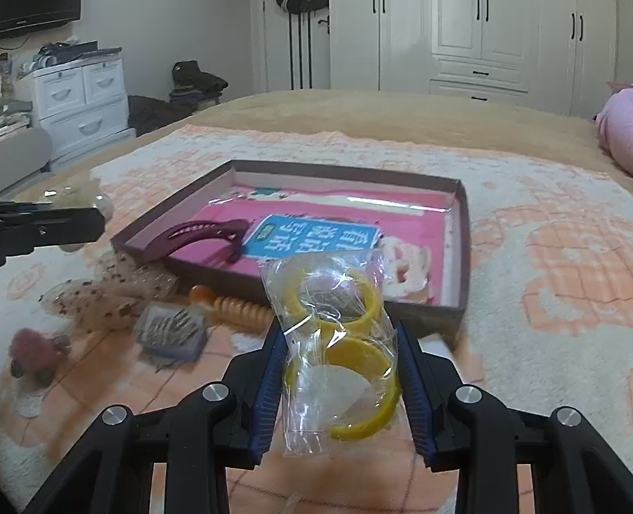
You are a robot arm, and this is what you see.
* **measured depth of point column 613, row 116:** 0.581 metres
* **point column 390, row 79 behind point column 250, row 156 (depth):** 1.816 metres
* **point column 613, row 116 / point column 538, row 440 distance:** 0.964 metres
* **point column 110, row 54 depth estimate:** 1.264 metres
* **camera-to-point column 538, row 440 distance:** 0.058 metres
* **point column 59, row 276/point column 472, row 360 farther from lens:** point column 59, row 276
